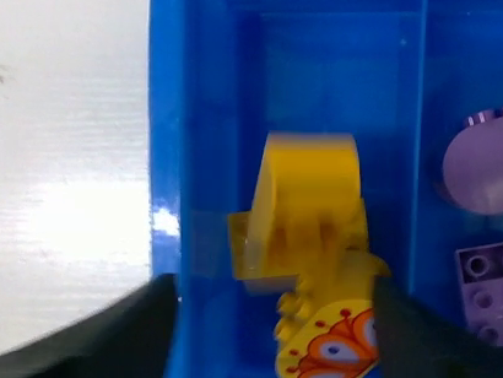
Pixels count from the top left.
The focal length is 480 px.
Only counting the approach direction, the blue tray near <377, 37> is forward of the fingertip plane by 133 mm.
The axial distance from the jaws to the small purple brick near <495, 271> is 42 mm.
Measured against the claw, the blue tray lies right.
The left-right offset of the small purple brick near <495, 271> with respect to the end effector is 97 mm right.
